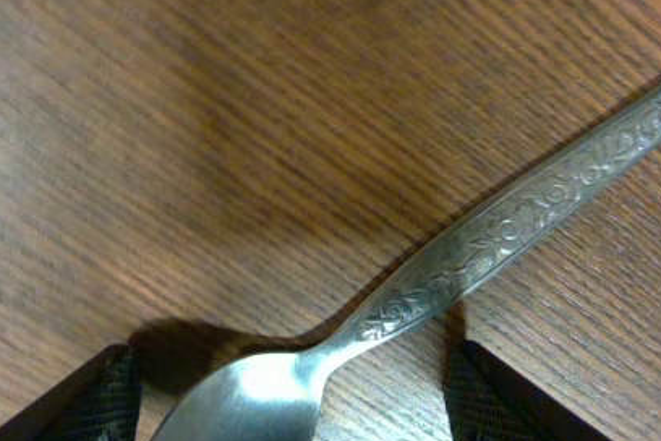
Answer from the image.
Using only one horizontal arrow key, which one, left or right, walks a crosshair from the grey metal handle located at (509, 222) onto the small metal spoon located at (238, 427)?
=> left
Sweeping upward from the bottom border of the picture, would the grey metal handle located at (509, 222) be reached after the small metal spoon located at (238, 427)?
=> yes
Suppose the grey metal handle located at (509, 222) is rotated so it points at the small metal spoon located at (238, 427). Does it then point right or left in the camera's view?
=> left
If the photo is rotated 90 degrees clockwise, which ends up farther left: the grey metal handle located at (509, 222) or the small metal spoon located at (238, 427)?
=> the small metal spoon
